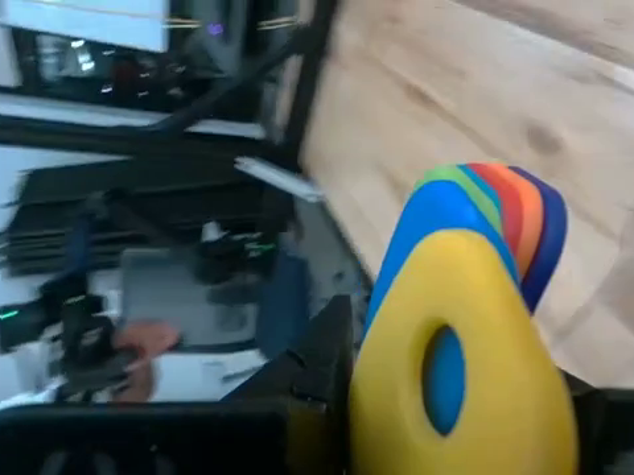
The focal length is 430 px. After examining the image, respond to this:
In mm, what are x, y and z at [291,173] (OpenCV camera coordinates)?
(-45, -115, 781)

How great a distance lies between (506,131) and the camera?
0.350 metres

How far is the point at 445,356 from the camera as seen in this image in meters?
0.069

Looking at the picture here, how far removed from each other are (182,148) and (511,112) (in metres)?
0.516

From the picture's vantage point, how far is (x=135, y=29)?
3049mm

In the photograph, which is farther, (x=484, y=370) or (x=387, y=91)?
(x=387, y=91)

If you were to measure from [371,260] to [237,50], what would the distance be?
0.669m

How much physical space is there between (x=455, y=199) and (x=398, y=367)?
3.4 cm

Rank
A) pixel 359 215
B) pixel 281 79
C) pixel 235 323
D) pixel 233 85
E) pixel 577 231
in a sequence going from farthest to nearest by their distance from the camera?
pixel 235 323 → pixel 281 79 → pixel 233 85 → pixel 359 215 → pixel 577 231

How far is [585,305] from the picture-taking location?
0.284 m

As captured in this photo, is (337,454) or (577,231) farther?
(577,231)

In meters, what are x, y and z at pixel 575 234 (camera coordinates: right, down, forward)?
(0.184, -0.002, 0.292)

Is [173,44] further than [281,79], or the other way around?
[173,44]

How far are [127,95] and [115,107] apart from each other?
0.463ft

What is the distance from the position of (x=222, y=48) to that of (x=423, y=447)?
1116 mm

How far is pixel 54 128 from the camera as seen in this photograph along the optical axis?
2.063 feet

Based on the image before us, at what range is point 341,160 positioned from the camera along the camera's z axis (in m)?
0.629

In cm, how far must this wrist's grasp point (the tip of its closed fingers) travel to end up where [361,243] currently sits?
46.8

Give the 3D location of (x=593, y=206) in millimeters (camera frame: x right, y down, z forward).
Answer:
(189, -21, 280)

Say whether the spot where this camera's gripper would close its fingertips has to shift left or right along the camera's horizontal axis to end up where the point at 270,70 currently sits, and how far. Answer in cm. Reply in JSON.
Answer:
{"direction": "left", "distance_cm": 9.0}

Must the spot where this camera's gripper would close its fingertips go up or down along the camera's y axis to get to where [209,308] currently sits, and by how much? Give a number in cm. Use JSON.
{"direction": "down", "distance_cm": 30.6}

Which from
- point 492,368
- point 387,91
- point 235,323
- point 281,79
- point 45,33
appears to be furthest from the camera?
point 45,33

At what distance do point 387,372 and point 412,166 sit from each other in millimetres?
414

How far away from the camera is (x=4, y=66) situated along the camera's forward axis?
10.615 feet

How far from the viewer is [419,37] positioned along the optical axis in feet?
1.506

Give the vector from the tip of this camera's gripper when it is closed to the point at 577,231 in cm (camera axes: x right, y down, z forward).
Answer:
(16.7, -2.3, 18.3)

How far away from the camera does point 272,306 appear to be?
6.172ft
